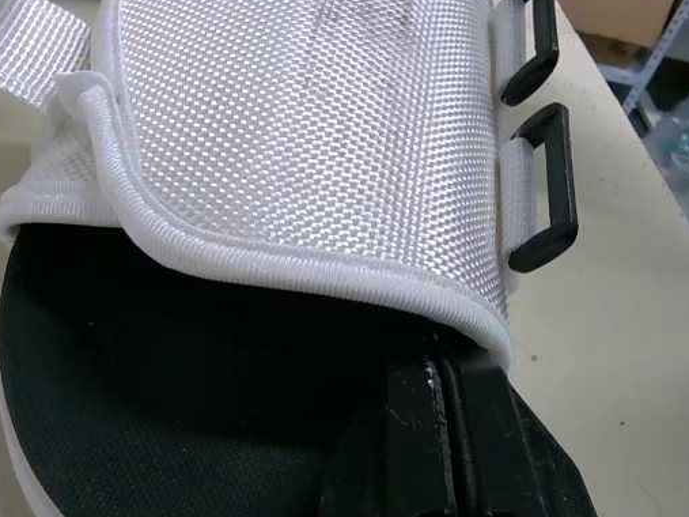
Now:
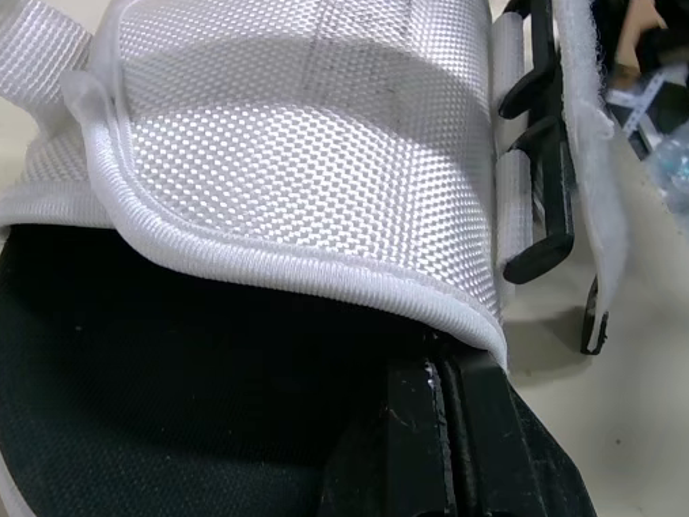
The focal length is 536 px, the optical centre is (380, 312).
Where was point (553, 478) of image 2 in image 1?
on the gripper
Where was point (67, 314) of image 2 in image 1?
[77, 305]
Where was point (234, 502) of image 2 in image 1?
[249, 486]
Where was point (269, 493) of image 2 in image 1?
[283, 476]
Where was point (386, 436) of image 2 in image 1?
on the gripper
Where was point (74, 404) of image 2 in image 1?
[88, 393]
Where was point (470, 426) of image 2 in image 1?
on the gripper
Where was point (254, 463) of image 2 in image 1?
[267, 447]
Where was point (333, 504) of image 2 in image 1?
on the gripper
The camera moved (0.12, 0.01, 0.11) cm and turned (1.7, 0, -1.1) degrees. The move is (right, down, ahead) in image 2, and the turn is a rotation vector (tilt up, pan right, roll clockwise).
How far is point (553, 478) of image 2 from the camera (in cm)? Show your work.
Match in image 1: it moves with the camera, so can't triangulate
Depth by eye ≈ 6.3 cm
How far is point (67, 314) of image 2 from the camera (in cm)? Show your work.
Match in image 1: (77, 305)
Lens distortion: small
Without the rotation = (77, 305) rotated by (-1.7, 0, 1.1) degrees = (77, 315)
Parallax in x = 77 - 67 = 10 px
Pixels from centre = 77 - 380 = -303 px
Depth = (focal length · move right - pixels from centre · move ahead) / parallax = (536 · 0.12 - (-303) · 0.11) / 10 = (64.32 - (-33.33)) / 10 = 97.65 / 10 = 9.8 cm
